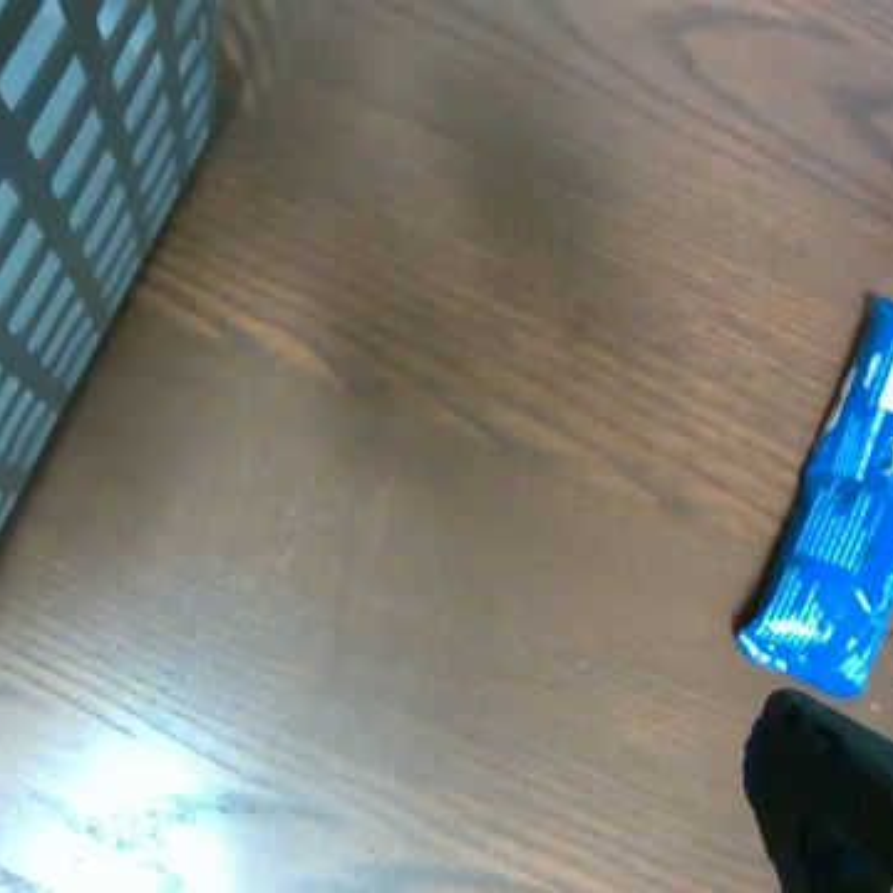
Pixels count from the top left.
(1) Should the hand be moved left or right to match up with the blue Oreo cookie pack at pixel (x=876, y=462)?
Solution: Looks like right.
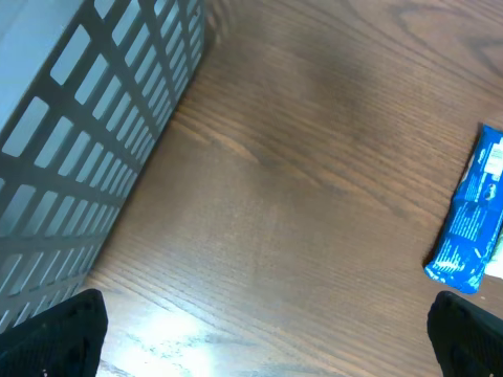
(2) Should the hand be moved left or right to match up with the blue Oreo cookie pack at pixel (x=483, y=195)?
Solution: Looks like right.
